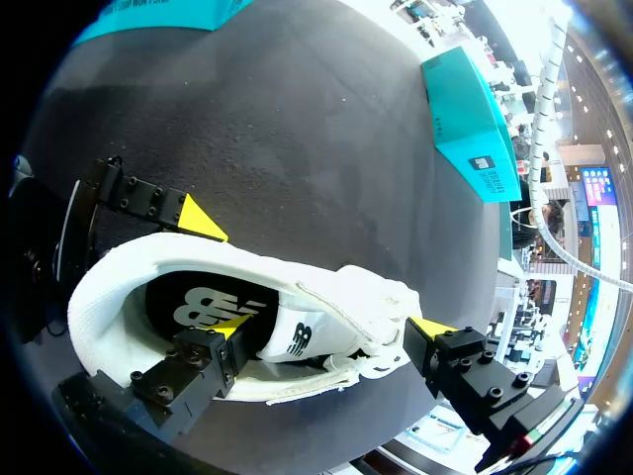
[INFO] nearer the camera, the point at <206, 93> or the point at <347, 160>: point at <206, 93>
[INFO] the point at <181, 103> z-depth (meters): 0.12
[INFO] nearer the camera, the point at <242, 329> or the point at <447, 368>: point at <447, 368>
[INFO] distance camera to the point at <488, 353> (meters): 0.06
